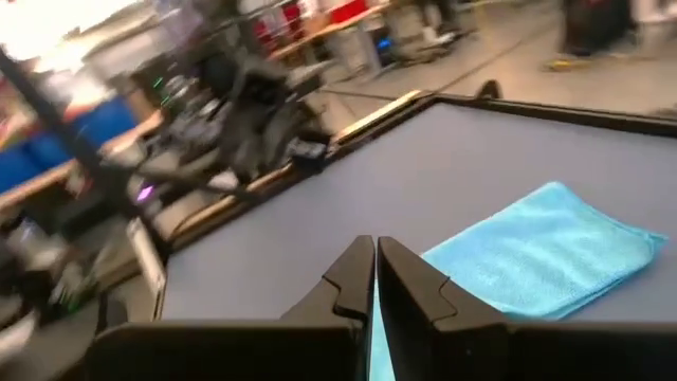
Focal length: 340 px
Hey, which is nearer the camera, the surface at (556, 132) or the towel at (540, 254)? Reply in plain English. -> The nearer one is the towel at (540, 254).
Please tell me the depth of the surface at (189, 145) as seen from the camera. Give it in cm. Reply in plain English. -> It's about 37.6 cm away.
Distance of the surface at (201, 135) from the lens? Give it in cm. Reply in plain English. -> The depth is 37.6 cm.
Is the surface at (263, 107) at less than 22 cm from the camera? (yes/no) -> No
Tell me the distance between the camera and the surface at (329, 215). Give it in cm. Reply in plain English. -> I'd estimate 63.6 cm.
